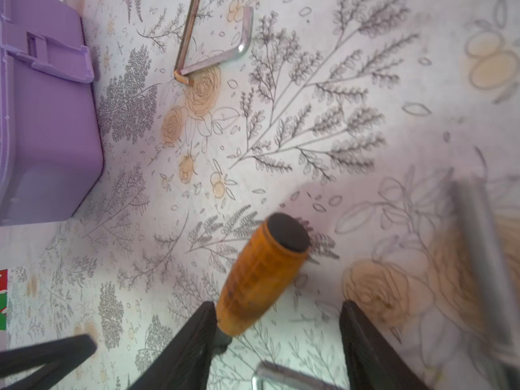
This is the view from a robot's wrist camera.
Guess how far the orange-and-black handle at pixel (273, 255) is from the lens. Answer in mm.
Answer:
88mm
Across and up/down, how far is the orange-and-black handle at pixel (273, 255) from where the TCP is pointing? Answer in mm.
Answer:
1mm to the left, then 26mm up
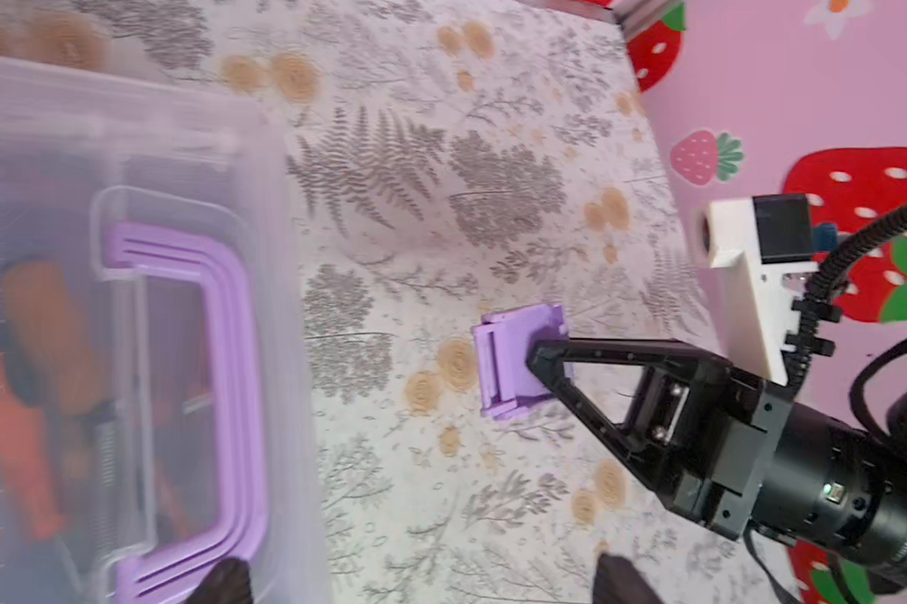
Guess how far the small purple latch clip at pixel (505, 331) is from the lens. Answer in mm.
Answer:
295mm
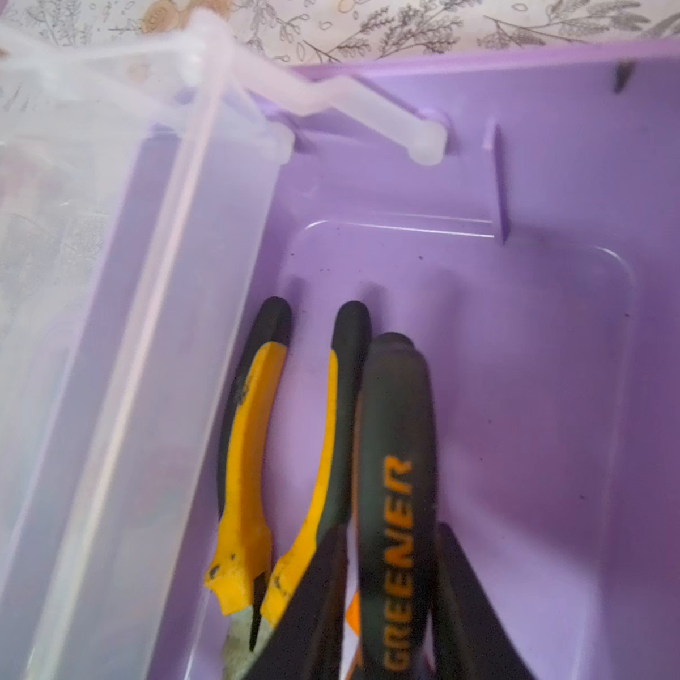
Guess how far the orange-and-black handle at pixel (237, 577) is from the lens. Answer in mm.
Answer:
129mm
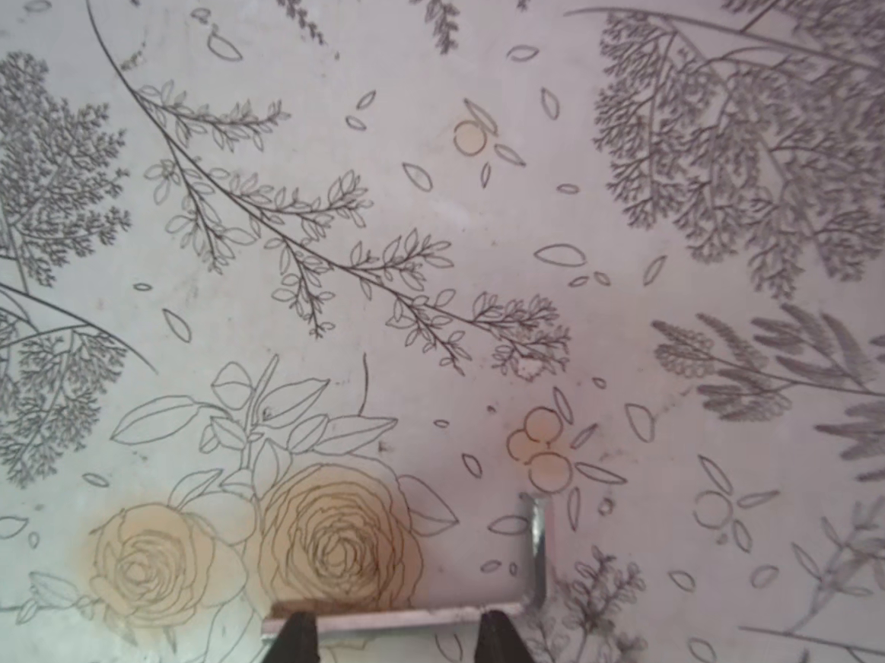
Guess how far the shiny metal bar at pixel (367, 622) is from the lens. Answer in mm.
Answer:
114mm
